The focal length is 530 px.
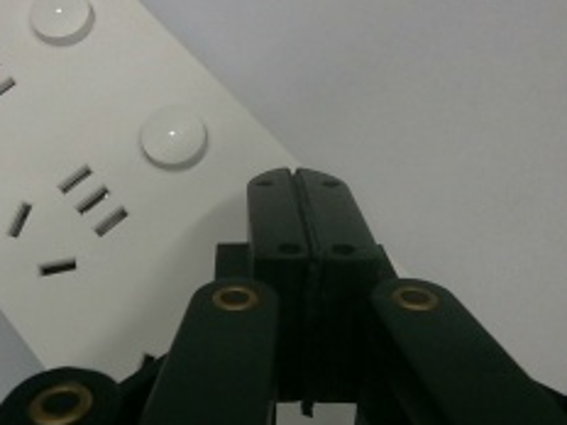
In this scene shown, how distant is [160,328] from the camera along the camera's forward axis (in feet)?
0.345

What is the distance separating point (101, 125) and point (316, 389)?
0.249 ft

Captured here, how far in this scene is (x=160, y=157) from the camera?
0.116 meters

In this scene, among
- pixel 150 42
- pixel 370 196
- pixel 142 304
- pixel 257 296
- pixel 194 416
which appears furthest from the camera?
pixel 370 196

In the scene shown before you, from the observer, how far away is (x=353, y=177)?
0.153 meters

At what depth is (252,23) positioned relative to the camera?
0.555 feet

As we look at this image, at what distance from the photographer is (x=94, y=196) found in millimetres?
114

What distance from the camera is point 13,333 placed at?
133 mm

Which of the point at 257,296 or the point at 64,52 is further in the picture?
the point at 64,52

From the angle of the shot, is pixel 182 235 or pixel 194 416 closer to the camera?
pixel 194 416

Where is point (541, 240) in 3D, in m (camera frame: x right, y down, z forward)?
(0.070, 0.008, 0.148)

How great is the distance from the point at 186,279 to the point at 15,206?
0.041 m

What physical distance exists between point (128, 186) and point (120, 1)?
49 millimetres

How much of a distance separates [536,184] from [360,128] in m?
0.052

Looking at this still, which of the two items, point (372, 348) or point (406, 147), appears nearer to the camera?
point (372, 348)

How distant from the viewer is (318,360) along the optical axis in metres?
0.083

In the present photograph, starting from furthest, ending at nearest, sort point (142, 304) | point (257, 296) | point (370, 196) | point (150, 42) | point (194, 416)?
point (370, 196) → point (150, 42) → point (142, 304) → point (257, 296) → point (194, 416)

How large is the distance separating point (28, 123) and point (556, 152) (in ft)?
0.466

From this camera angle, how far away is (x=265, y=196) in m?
0.097

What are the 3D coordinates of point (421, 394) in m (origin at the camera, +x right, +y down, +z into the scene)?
(0.016, 0.021, 0.062)

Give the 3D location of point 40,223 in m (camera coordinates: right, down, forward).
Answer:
(-0.052, 0.002, 0.111)

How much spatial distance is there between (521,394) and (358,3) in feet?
0.468

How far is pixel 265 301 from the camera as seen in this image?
7.5 centimetres
